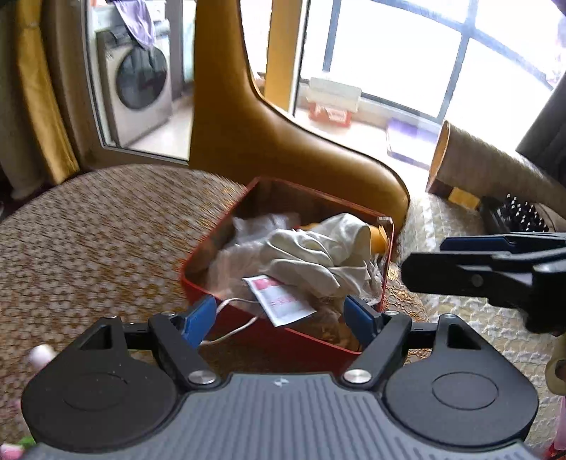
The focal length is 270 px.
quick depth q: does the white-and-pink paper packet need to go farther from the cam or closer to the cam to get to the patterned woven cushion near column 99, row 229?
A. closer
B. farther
B. farther
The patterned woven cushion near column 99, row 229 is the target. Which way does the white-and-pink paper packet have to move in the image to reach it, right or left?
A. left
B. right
A. left
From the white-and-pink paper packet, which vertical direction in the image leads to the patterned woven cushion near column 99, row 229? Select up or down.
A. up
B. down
A. up
